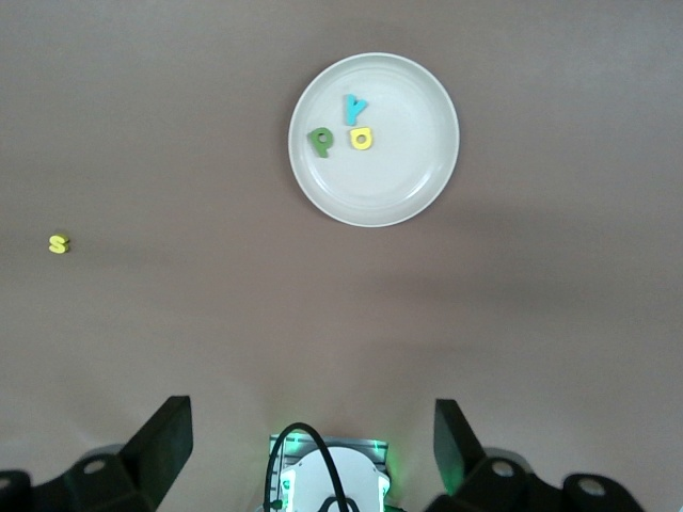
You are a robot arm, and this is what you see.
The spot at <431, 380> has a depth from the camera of 64 centimetres.
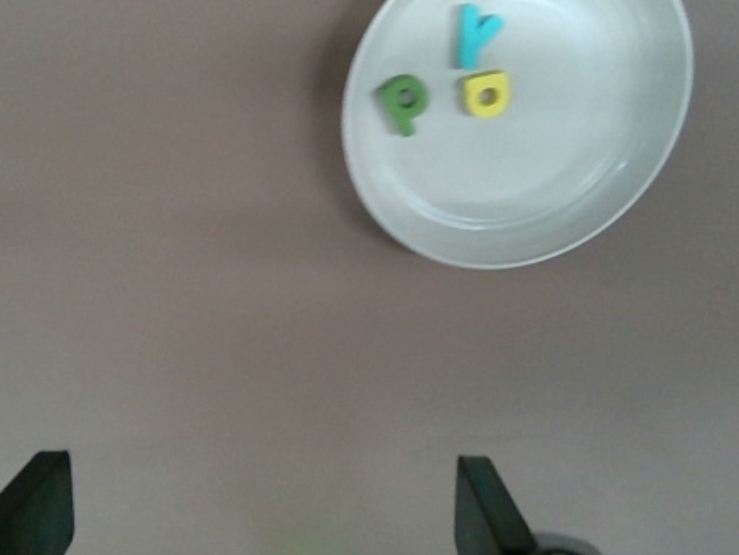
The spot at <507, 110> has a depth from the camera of 39 centimetres.
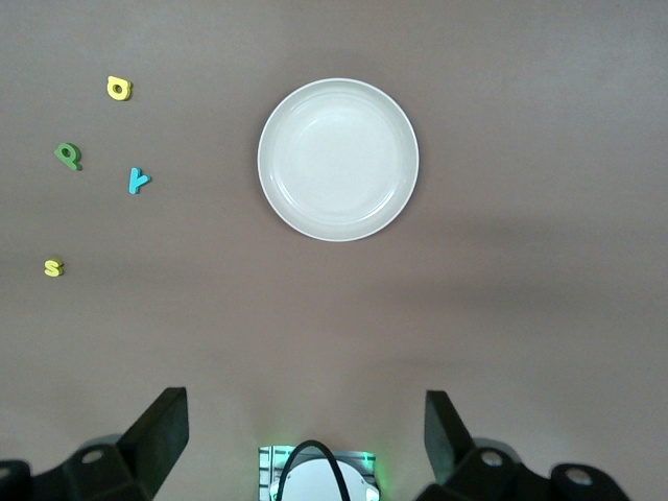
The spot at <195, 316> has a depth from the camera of 60 centimetres.
